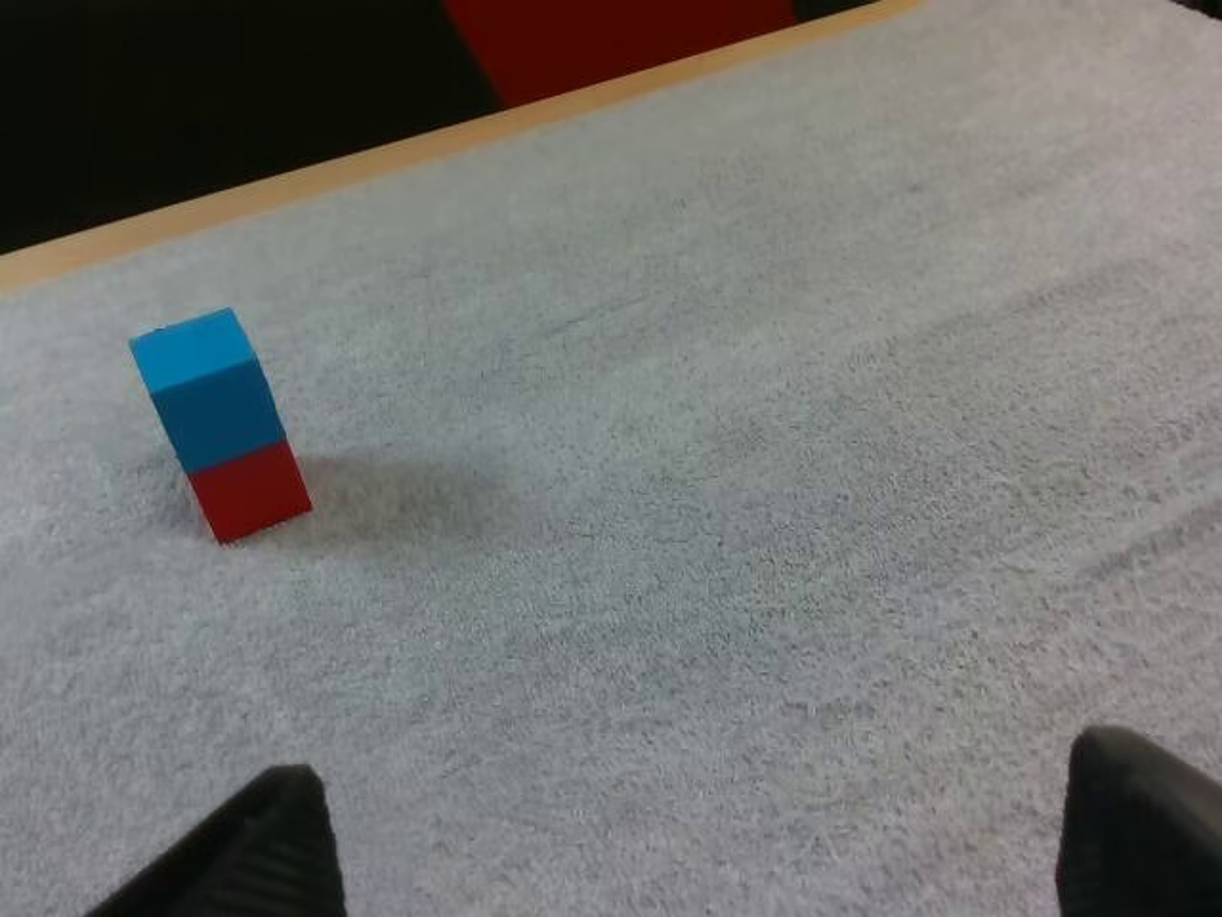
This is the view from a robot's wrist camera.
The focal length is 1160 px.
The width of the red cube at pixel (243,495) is 1.5 in.
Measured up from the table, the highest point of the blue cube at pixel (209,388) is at 3.1 in.
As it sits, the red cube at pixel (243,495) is 1.3 in tall.
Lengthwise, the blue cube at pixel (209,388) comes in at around 2.1 in.
